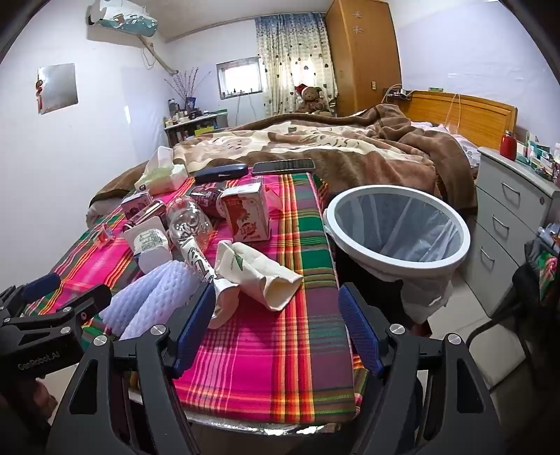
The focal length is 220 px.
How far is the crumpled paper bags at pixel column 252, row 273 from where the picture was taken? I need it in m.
0.17 m.
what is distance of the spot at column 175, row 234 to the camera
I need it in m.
0.26 m.
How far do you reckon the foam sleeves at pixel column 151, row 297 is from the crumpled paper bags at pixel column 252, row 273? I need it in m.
0.10 m.
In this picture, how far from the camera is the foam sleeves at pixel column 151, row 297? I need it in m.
0.17 m.
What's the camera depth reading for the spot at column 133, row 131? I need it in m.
1.63 m.
